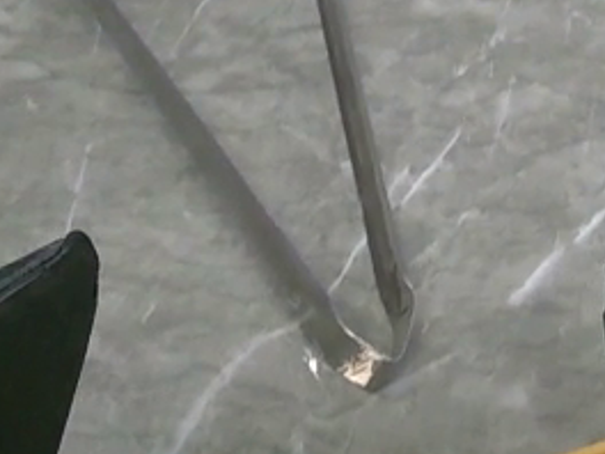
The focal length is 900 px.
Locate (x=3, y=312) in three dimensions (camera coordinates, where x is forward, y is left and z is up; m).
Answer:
(0.120, 0.038, -0.011)

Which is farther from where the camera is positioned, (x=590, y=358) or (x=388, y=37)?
(x=388, y=37)

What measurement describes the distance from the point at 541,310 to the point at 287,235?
0.073m

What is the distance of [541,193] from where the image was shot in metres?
0.262

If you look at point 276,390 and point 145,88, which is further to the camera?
point 145,88

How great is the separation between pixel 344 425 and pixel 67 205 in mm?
96

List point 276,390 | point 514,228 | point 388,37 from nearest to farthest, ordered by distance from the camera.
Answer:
point 276,390
point 514,228
point 388,37

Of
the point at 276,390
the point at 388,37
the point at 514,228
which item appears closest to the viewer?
the point at 276,390

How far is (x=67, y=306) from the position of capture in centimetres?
14.3

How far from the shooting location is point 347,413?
8.99 inches

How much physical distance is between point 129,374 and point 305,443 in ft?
0.154

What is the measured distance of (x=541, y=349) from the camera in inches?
9.39

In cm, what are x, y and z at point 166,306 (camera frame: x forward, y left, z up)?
(24.0, 3.5, -2.0)

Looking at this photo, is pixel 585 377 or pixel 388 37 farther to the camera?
pixel 388 37

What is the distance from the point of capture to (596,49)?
0.289 metres

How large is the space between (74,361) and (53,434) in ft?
0.041

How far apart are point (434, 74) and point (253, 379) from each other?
0.370 ft

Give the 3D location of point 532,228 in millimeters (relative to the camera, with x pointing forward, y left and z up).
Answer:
(256, -67, 0)

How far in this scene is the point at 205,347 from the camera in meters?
0.235

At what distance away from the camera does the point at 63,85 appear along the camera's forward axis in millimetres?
271

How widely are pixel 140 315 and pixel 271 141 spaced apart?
2.51 inches

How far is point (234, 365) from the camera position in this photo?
0.233 m

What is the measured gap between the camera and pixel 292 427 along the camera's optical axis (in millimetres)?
226
